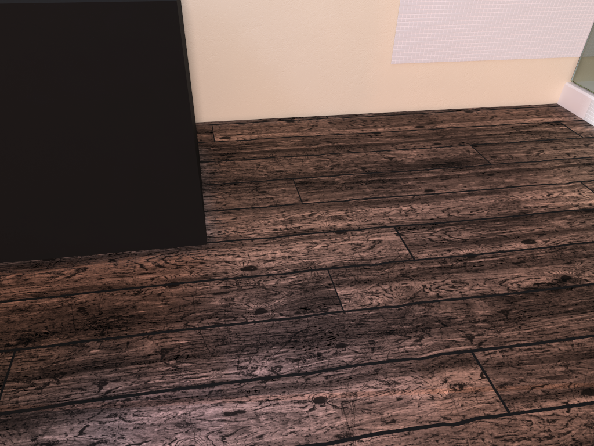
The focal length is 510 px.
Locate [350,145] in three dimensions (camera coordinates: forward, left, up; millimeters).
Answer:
(2453, -253, 468)

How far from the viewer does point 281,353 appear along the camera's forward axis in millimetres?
1395

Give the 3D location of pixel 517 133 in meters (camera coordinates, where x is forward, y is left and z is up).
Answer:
(2.61, -1.12, 0.56)

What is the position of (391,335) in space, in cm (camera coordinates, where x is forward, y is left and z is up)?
(145, -27, -26)

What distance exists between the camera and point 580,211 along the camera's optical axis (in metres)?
2.00

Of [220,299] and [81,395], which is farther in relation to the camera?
[220,299]

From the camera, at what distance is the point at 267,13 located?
7.81ft

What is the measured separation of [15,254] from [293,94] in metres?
1.55

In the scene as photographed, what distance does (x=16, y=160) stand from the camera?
145cm

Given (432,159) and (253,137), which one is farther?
(253,137)

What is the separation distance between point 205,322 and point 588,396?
1.03 metres

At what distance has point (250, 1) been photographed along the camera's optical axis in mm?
2336

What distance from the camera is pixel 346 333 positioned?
1457 millimetres

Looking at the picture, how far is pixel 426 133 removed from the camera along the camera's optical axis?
258 centimetres

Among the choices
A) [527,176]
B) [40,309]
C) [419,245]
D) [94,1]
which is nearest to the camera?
[94,1]

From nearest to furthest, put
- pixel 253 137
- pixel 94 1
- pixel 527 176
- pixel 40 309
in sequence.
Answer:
pixel 94 1 < pixel 40 309 < pixel 527 176 < pixel 253 137

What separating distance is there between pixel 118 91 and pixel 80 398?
80cm

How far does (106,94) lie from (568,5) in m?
2.39

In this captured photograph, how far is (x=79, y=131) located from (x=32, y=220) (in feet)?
1.18

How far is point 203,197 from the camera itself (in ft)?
6.68

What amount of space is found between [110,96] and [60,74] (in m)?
0.13

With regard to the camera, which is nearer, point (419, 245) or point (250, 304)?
point (250, 304)

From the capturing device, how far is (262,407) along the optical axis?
126cm
